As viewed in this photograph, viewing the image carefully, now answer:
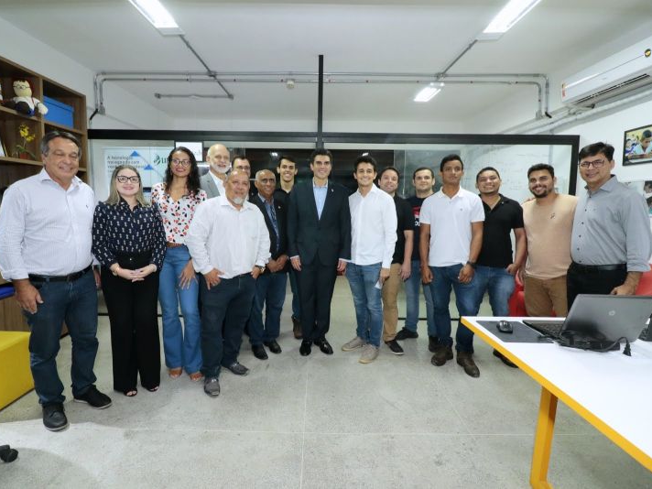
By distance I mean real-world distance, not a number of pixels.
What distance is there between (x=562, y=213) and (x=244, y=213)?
2427mm

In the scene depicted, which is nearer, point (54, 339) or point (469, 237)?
point (54, 339)

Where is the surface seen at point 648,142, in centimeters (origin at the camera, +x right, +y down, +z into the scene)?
(319, -101, 361)

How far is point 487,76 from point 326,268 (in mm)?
4072

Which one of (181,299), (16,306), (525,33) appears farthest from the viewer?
(525,33)

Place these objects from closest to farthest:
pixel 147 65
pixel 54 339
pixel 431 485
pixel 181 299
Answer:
pixel 431 485 < pixel 54 339 < pixel 181 299 < pixel 147 65

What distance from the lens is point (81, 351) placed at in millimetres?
2241

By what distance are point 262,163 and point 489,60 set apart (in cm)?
357

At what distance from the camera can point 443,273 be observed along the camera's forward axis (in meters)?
3.00

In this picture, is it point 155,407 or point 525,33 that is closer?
point 155,407

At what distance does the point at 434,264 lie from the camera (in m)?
3.01

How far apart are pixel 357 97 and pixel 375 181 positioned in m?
2.76

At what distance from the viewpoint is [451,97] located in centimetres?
597

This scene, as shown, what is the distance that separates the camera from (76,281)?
6.86 feet

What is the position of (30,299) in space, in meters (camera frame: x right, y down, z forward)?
(-1.66, 0.31, 1.92)

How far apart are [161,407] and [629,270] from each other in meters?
3.23

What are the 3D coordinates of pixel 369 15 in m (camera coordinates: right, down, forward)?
(0.41, -2.21, 3.40)

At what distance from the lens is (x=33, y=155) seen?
11.0ft

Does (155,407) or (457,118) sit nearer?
(155,407)

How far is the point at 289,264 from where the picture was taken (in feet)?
10.7

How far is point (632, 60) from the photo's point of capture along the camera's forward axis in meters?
3.42

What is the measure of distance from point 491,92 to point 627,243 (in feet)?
13.8

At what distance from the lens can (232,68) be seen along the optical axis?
4.74 meters
